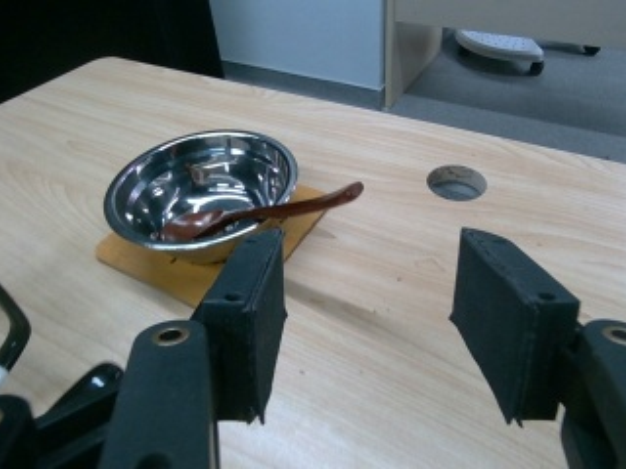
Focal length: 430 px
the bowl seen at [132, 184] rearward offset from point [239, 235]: 0.059 m
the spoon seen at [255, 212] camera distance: 0.270 m
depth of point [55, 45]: 1.362 m
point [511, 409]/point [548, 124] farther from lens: Point [548, 124]
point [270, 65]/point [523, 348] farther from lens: Point [270, 65]
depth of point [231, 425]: 0.230 m
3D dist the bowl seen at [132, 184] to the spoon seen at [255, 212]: 0.113 m
